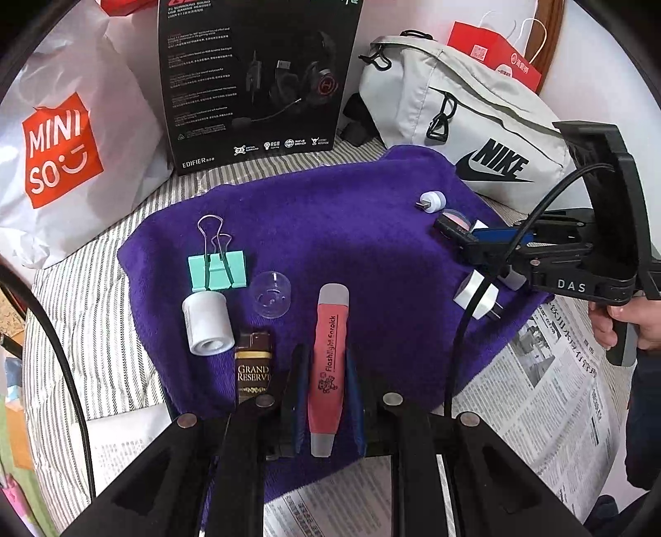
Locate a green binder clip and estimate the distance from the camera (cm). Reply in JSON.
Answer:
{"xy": [217, 269], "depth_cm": 16.7}

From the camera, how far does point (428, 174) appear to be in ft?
0.88

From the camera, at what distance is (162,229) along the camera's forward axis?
0.17 meters

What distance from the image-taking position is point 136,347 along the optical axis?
0.15 m

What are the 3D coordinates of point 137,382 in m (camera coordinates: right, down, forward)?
(-0.132, 0.067, 0.132)

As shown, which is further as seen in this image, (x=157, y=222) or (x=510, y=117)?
(x=510, y=117)

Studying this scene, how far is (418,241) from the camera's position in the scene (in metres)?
0.23

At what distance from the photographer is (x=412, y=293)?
0.642 ft

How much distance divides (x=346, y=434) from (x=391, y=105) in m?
0.36

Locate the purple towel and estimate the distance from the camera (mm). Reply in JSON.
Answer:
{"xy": [343, 231], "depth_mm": 222}

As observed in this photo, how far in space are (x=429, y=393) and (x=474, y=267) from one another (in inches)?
5.50

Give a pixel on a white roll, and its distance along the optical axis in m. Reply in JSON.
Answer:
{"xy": [207, 324], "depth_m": 0.133}

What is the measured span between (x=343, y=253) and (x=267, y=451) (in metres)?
0.17

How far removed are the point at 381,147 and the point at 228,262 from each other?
31.4 centimetres

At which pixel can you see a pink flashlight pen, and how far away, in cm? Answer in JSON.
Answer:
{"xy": [329, 364], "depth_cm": 11.4}

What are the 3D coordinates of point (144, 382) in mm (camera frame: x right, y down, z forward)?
(-126, 66, 134)

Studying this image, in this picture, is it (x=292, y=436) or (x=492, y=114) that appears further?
(x=492, y=114)

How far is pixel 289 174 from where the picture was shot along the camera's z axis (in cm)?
20.8

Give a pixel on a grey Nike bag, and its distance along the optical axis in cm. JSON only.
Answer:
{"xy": [467, 124], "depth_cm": 23.3}

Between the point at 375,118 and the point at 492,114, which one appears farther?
the point at 375,118

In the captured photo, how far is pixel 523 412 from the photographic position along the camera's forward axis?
0.15 meters

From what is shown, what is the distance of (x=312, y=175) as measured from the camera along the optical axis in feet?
0.71

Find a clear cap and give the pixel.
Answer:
(271,293)
